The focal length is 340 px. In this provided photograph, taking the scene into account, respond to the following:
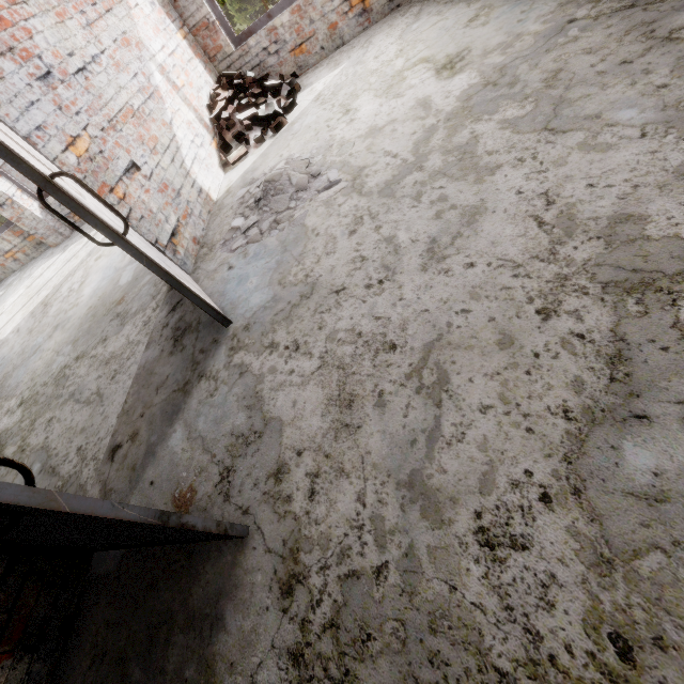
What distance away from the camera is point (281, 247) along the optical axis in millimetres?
2844

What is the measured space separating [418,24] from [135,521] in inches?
213

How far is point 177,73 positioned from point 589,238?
5.06 metres

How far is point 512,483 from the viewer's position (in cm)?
122

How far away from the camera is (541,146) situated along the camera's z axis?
2.01 metres

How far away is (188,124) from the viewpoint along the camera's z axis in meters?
4.14

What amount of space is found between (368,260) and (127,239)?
143 centimetres

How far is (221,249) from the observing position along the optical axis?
3.37 meters

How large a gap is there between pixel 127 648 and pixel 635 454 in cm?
229

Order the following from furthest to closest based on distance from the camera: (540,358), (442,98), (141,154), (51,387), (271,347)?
(51,387) > (141,154) > (442,98) > (271,347) > (540,358)

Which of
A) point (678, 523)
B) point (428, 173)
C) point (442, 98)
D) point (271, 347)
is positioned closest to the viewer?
point (678, 523)

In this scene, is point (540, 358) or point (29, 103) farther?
point (29, 103)

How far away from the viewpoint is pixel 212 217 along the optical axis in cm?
395

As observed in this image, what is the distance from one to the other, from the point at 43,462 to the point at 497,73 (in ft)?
15.9

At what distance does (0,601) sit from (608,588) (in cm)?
257

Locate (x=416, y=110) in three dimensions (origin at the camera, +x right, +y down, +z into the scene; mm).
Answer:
(641, -1995, 2949)

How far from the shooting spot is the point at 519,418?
1316mm

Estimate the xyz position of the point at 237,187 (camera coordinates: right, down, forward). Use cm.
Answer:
(-123, -183, 405)

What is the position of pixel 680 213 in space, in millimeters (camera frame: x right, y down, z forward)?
(1412, -538, 1428)

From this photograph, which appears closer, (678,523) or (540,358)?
(678,523)

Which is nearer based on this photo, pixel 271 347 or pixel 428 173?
pixel 271 347

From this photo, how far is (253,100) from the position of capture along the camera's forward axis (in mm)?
4777

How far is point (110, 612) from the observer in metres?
1.76
